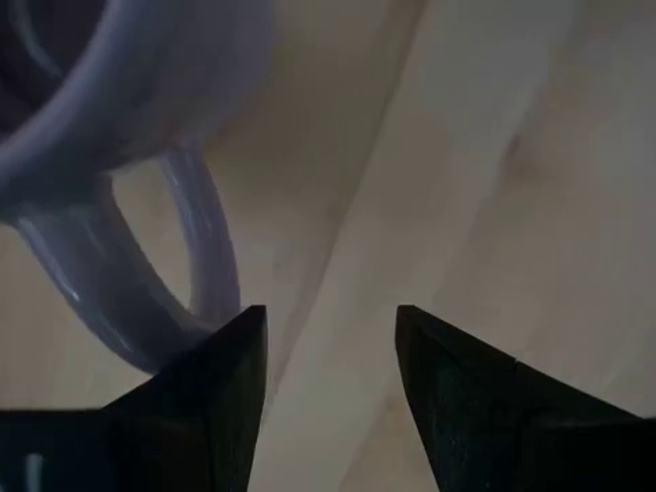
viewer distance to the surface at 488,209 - 172 mm
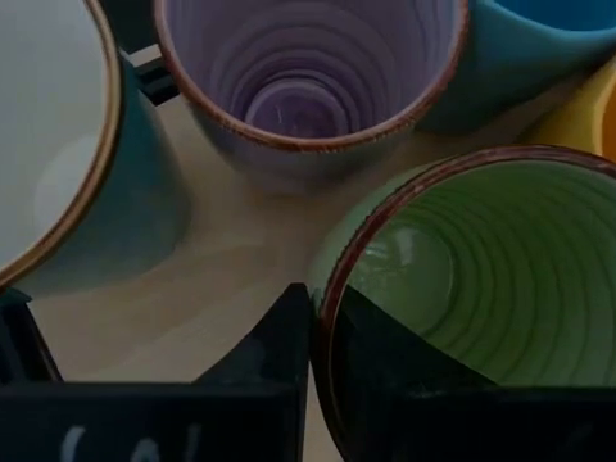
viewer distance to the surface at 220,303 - 196 mm
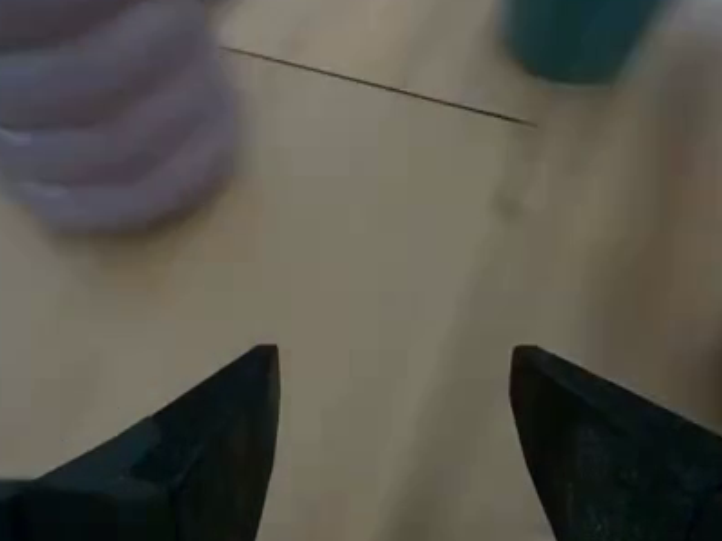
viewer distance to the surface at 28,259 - 194 mm
